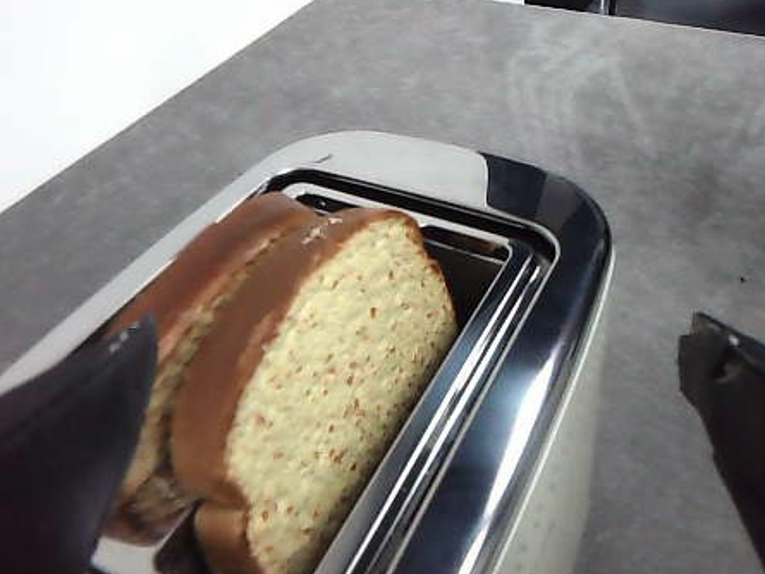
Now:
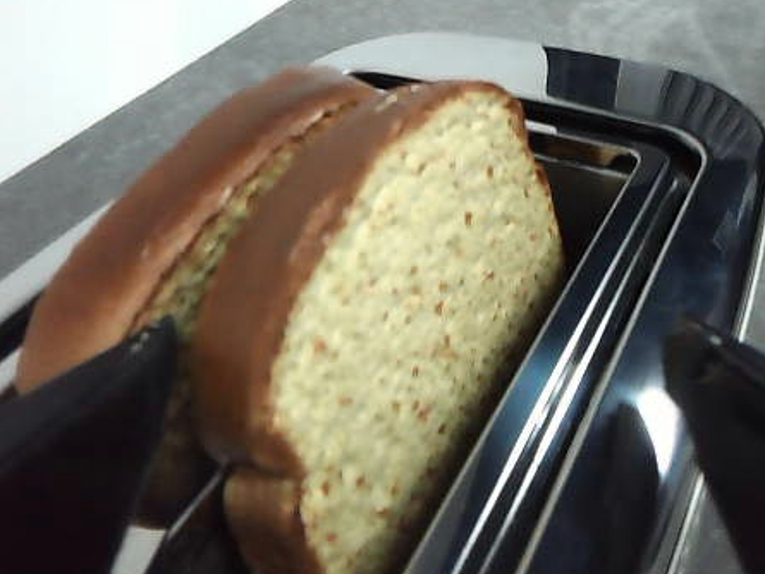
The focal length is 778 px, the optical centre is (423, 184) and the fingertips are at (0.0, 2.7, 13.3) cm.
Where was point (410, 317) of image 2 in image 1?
[327, 390]
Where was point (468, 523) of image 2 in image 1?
[364, 530]
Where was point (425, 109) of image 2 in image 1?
[338, 241]
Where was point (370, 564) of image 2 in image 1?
[298, 567]
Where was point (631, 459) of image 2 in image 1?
[488, 467]
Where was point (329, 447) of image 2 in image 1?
[267, 487]
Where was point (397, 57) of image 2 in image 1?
[334, 153]
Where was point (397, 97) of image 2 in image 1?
[320, 229]
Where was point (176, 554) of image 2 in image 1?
[162, 561]
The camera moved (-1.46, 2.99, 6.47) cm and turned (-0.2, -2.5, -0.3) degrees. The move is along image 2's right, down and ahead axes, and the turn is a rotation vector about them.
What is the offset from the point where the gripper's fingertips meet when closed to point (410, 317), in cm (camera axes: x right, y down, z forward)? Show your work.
In image 1: (327, 390)
Lens distortion: small
Without the rotation = (327, 390) rotated by (0.2, 2.5, 0.3) degrees = (360, 386)
Disparity in y = 386 - 317 = 69 px
Pixels from centre = 386 - 184 = 202 px
Depth = (focal length * move down - pixels from centre * move ahead) / disparity = (778 * 2.99 - 202 * 6.47) / 69 = (2326.22 - 1306.94) / 69 = 1019.28 / 69 = 14.8 cm
Right of the camera = (x - centre x) * depth / focal length = (410 - 423) * 14.8 / 778 = -0.2 cm
Down from the camera = (y - centre y) * depth / focal length = (317 - 184) * 14.8 / 778 = 2.5 cm
From the fingertips = (right, down, depth) - fingertips = (-0.2, 2.5, 14.8) - (0.0, 2.7, 13.3) = (-0.2, -0.2, 1.5) cm
Would the fingertips close on that exact spot? maybe
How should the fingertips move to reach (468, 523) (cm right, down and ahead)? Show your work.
In image 1: (364, 530)
Lens distortion: small
Without the rotation = (364, 530) rotated by (0.2, 2.5, 0.3) degrees = (396, 526)
Disparity in x = 396 - 468 = -72 px
Pixels from centre = 396 - 423 = -27 px
Depth = (focal length * move right - pixels from centre * move ahead) / disparity = (778 * (-1.46) - (-27) * 6.47) / (-72) = (-1135.88 - (-174.69)) / (-72) = -961.19 / (-72) = 13.3 cm
Right of the camera = (x - centre x) * depth / focal length = (468 - 423) * 13.3 / 778 = 0.8 cm
Down from the camera = (y - centre y) * depth / focal length = (523 - 184) * 13.3 / 778 = 5.8 cm
From the fingertips = (right, down, depth) - fingertips = (0.8, 5.8, 13.3) - (0.0, 2.7, 13.3) = (0.8, 3.1, 0.0) cm
Would the fingertips close on that exact spot? no
